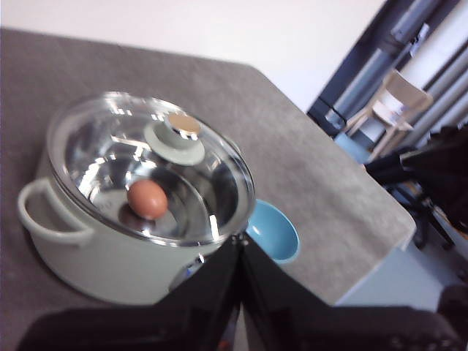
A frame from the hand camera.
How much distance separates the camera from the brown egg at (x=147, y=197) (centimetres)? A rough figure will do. The brown egg at (x=147, y=197) is at a depth of 40 cm.
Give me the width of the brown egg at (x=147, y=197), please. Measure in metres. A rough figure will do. A grasp on the brown egg at (x=147, y=197) requires a jaw opening of about 0.04 m.
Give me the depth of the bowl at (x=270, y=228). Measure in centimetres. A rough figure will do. In camera coordinates, the bowl at (x=270, y=228) has a depth of 56 cm.
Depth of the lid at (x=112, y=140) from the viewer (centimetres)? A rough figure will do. In this image, the depth of the lid at (x=112, y=140) is roughly 44 cm.
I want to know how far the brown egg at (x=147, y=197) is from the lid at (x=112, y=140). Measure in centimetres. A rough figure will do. distance from the brown egg at (x=147, y=197) to the lid at (x=112, y=140) is roughly 10 cm
